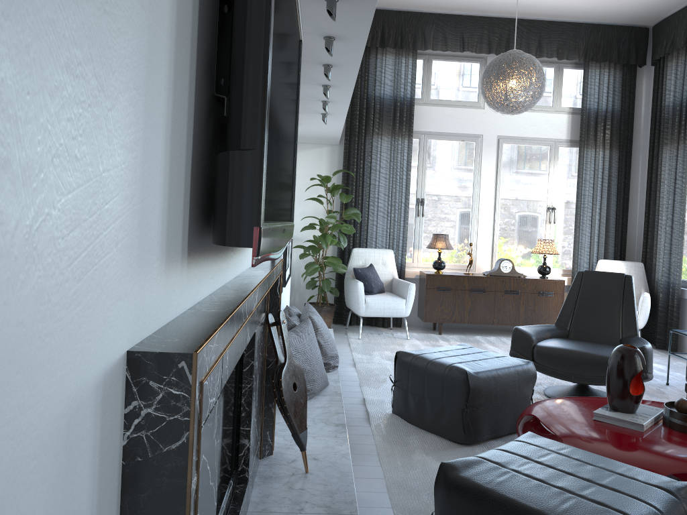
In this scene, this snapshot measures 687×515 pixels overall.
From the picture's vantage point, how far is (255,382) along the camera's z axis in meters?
1.94

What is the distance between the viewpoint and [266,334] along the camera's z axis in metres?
2.27

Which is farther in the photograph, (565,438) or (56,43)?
(565,438)

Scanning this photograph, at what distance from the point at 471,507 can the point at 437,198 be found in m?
4.90

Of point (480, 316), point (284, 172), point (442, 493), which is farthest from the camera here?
point (480, 316)

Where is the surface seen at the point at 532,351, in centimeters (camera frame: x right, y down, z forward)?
(121, 75, 381)

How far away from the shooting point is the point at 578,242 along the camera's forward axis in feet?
20.6

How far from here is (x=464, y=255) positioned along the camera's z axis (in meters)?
6.40

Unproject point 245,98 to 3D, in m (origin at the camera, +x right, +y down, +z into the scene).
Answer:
(-0.16, -0.22, 0.95)

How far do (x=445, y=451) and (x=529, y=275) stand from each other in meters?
3.76

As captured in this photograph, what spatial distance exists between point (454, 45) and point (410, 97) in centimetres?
69

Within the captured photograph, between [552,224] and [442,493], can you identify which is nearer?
[442,493]

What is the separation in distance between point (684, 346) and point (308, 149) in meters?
4.15

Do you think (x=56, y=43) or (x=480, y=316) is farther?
(x=480, y=316)

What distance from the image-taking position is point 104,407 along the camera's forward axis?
61cm

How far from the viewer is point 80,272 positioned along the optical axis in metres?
0.53

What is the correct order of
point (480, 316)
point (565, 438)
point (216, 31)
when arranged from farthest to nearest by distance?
point (480, 316), point (565, 438), point (216, 31)

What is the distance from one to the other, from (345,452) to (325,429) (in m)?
0.27

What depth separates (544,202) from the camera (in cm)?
642

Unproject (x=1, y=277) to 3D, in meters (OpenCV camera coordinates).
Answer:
(-0.23, 0.03, 0.40)

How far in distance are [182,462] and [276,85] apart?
0.72 metres

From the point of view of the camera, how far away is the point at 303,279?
6.31 m

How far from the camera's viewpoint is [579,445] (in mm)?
2274
